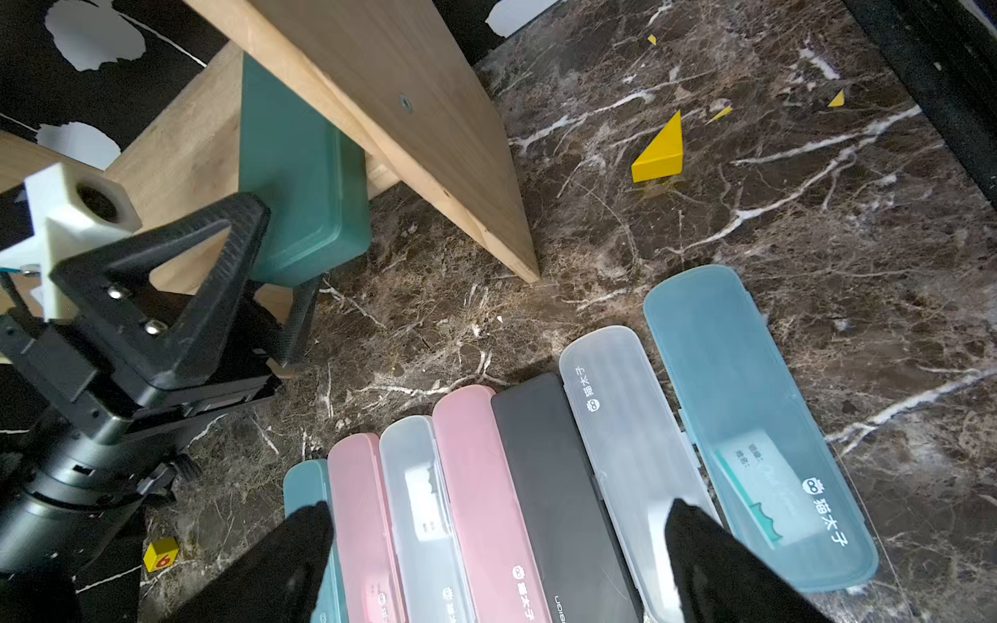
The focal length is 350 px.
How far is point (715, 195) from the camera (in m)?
0.31
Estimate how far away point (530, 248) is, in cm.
36.0
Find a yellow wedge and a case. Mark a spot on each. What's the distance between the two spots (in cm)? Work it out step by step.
Yellow wedge: pixel (660, 154), depth: about 30.7 cm
Case: pixel (301, 189), depth: about 16.7 cm
Difference in the image plane: about 25.1 cm
Depth difference = 30.7 - 16.7 = 14.0 cm
Straight-line distance = sqrt(difference in the image plane^2 + depth difference^2) = sqrt(25.1^2 + 14.0^2) = 28.7 cm
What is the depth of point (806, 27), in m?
0.30
